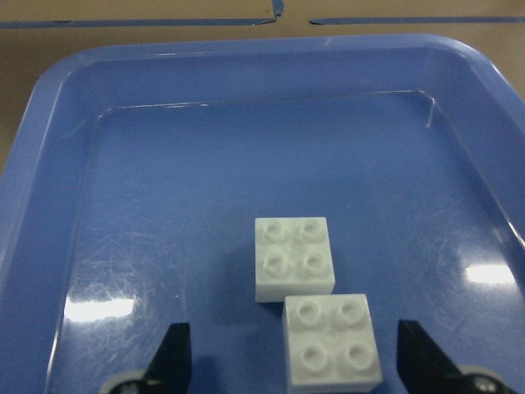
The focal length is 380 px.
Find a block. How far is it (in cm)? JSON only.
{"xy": [294, 266], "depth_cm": 15.6}
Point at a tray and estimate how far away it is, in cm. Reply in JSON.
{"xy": [152, 151], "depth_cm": 21.8}
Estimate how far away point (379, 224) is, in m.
0.192
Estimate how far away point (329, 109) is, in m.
0.245
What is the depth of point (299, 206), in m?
0.198
